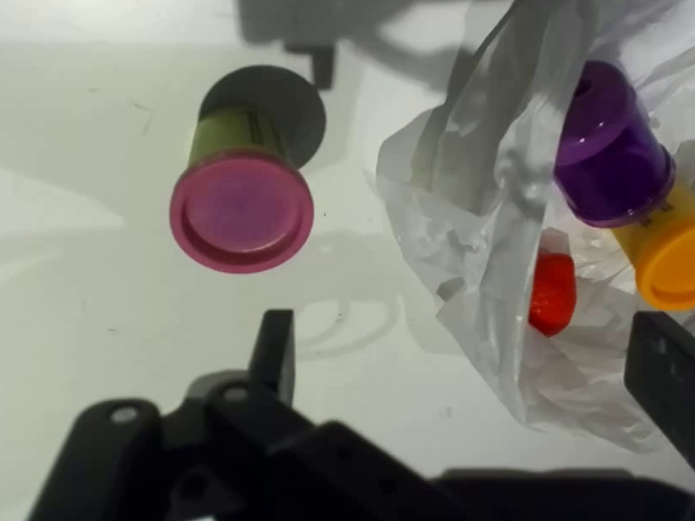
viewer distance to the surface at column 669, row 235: 0.265m.
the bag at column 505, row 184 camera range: 0.211m.
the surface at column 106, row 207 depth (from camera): 0.271m.
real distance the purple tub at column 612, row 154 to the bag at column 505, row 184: 0.065m.
